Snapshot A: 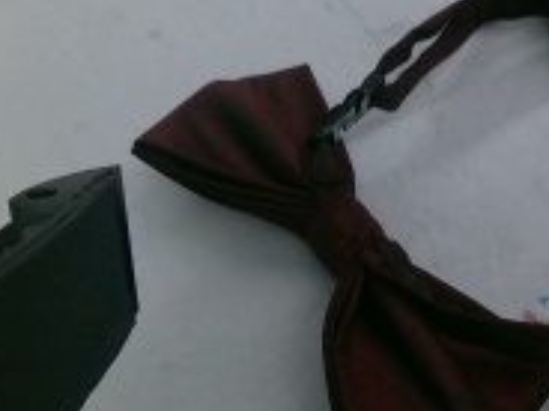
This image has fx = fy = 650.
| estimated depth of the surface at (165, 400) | 7 in |
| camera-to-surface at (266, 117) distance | 7 in |
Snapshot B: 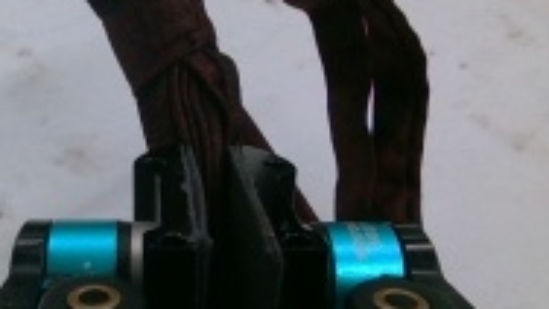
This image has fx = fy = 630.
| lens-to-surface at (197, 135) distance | 4 in |
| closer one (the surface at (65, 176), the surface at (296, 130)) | the surface at (65, 176) |
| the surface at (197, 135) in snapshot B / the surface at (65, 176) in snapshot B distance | 5 in |
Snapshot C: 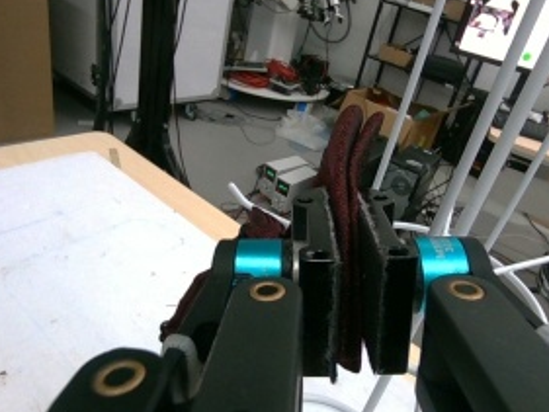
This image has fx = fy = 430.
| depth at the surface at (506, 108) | 58 in |
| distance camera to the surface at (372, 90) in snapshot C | 109 in |
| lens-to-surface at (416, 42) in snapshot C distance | 119 in |
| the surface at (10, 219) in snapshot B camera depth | 7 in |
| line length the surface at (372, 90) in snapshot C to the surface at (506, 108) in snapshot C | 54 in |
